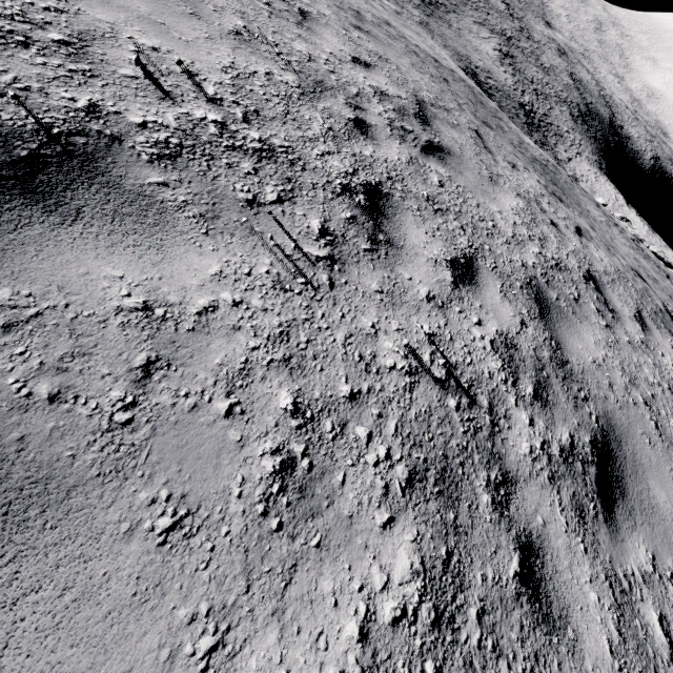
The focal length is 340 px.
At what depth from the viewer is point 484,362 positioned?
2.52 metres

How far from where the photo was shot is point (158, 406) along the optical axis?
1.28 meters

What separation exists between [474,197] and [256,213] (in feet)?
11.0

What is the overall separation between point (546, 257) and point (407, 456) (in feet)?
13.3

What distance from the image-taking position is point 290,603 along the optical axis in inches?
46.4

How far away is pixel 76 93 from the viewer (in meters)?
1.84

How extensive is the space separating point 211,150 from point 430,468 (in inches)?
91.7

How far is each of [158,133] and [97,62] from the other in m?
0.60

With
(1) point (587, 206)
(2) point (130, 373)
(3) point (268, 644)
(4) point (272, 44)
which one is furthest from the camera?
(1) point (587, 206)

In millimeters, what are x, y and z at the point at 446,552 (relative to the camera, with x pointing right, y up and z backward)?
(514, -1010, -1573)

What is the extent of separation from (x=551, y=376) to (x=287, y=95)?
3489 millimetres

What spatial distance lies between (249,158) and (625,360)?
4624mm

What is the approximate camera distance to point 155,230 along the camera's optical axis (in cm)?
166

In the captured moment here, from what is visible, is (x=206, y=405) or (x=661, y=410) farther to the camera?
(x=661, y=410)

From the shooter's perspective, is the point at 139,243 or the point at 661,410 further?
the point at 661,410

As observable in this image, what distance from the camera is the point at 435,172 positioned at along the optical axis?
160 inches

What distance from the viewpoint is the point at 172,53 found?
252 cm

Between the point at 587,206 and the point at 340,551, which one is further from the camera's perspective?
the point at 587,206

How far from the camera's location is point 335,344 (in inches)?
74.1

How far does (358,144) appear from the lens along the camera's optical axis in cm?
334

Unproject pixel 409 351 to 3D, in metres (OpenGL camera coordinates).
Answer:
(0.47, -0.10, -2.16)

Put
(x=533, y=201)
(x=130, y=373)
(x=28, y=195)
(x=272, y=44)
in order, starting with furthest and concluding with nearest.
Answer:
1. (x=533, y=201)
2. (x=272, y=44)
3. (x=28, y=195)
4. (x=130, y=373)

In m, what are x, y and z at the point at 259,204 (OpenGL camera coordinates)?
(-0.49, 0.84, -2.14)
